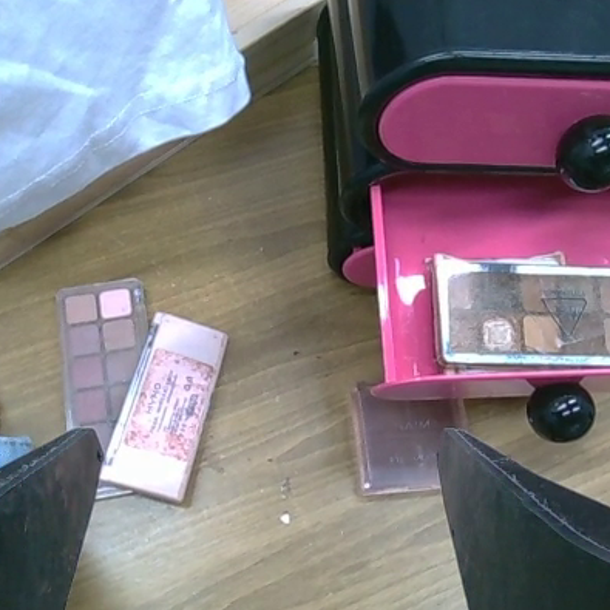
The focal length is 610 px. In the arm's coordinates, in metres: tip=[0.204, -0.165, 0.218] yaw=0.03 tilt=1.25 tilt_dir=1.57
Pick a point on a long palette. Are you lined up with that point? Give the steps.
Long palette: at (562, 312)
Spot straight below the gripper: (257, 537)
Offset right in the image ≈ 0.150 m
Offset up in the image ≈ 0.099 m
Image right, in the arm's axes = (cos(yaw), sin(yaw)) = (cos(0.03), sin(0.03)) = (1.000, 0.030)
Image up, in the arm's axes = (-sin(yaw), cos(yaw)) = (-0.030, 1.000)
Move = offset right × image right + offset up × image up = 0.150 × (1.000, 0.030) + 0.099 × (-0.030, 1.000) = (0.147, 0.104) m
Target = tip + move = (0.204, -0.165) + (0.147, 0.104) = (0.351, -0.061) m
Length of the move = √(0.147² + 0.104²) = 0.180 m
Lined up (within 0.02 m)? 0.180 ≥ 0.02, so no
